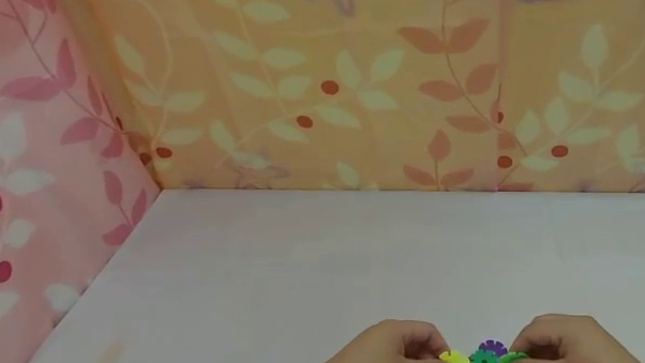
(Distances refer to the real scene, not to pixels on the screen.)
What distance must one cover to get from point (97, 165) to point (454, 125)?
47.8 cm

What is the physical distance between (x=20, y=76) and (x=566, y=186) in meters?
0.718

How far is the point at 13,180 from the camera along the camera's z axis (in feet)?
2.063

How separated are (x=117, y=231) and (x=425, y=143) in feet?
1.485

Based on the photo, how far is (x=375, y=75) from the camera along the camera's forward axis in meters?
0.651

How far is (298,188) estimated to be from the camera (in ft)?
2.822

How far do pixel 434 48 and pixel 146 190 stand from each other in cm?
51.2

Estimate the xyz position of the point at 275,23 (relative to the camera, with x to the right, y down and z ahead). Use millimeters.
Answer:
(-57, -219, 634)

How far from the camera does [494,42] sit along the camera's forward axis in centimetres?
56.8

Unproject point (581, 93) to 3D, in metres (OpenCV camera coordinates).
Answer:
(0.339, -0.129, 0.605)

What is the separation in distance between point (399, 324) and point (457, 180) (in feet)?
1.189

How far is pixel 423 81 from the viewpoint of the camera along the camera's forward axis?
0.640 m

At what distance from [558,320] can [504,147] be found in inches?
14.00

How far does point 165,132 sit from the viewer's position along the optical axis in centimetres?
80.2

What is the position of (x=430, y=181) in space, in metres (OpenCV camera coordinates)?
(0.168, 0.000, 0.767)

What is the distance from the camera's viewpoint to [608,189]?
27.99 inches

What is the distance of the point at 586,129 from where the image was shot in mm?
644

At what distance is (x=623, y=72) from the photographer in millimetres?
565
